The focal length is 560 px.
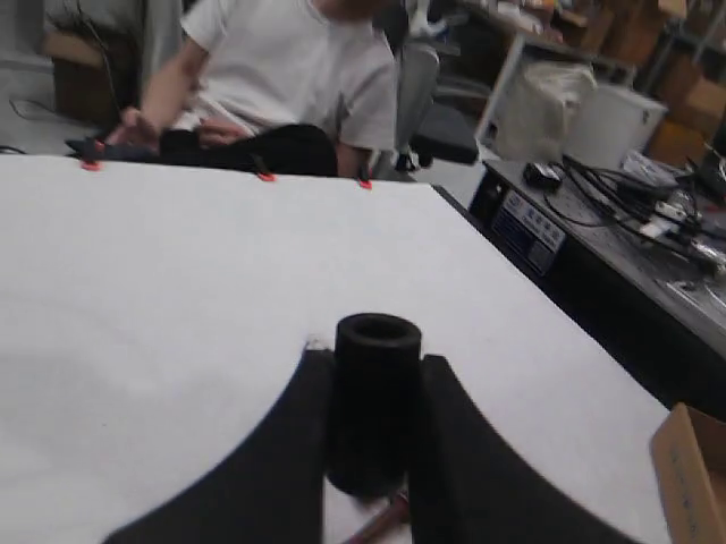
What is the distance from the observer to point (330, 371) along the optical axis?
0.105m

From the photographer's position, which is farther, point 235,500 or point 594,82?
point 594,82

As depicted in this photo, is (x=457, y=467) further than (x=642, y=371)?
No

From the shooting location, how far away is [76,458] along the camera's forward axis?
0.323 meters

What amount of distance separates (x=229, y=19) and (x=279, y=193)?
0.490 metres

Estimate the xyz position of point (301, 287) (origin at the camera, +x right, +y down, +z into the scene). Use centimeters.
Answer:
(-6.6, 3.9, 52.8)

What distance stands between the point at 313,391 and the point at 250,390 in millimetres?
326

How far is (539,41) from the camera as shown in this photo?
3.188 m

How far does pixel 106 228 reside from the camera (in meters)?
0.520

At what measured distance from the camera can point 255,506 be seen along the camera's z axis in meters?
0.065

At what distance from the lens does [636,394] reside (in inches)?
21.03

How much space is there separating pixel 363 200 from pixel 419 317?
24.7 cm

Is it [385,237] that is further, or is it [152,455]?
[385,237]

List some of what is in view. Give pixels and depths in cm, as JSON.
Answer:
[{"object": "desk", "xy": [170, 283], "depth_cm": 47.9}, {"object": "cardboard box", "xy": [686, 470], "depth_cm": 41.8}, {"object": "held sleeve", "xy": [374, 408], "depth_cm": 10.4}]

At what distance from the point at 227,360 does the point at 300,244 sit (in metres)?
0.199

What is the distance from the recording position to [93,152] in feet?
2.046

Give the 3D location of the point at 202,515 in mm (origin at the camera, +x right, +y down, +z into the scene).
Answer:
(-19, 30, 62)

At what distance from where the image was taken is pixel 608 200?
809mm
